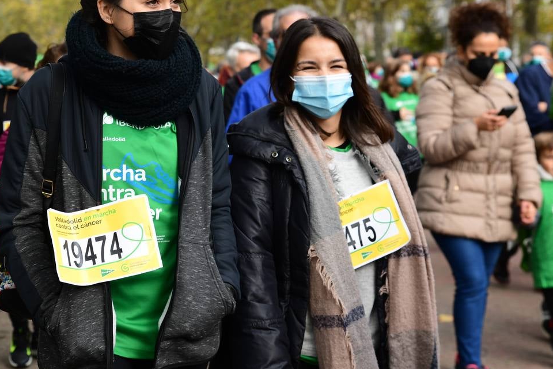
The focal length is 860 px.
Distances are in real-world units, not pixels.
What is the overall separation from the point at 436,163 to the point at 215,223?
8.43 ft

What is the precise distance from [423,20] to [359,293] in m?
34.8

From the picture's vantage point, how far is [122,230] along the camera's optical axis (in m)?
2.45

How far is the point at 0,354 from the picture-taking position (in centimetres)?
612

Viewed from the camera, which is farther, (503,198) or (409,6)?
(409,6)

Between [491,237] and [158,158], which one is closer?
[158,158]

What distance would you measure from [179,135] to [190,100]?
11 cm

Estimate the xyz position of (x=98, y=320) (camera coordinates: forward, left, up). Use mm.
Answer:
(2410, 497, -380)

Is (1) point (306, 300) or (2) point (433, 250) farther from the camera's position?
(2) point (433, 250)

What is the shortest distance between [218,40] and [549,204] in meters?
37.2

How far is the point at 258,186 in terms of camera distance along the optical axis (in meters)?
2.89

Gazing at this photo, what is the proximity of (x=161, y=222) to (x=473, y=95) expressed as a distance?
9.37 ft

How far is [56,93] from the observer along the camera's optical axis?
8.06ft

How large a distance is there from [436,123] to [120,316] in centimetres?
288

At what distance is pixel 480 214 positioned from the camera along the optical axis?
4860 mm

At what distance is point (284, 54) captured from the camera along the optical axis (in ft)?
10.5

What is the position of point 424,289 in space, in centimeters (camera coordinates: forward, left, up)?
(309, -53, -37)

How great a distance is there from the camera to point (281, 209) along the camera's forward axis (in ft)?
9.49

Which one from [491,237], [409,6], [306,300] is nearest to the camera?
[306,300]

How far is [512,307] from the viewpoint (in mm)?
7184

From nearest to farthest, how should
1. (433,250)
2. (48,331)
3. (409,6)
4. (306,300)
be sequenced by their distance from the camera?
(48,331), (306,300), (433,250), (409,6)

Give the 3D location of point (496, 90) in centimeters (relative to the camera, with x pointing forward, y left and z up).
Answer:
(499, -128, 55)

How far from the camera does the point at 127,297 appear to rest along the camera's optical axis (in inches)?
99.9
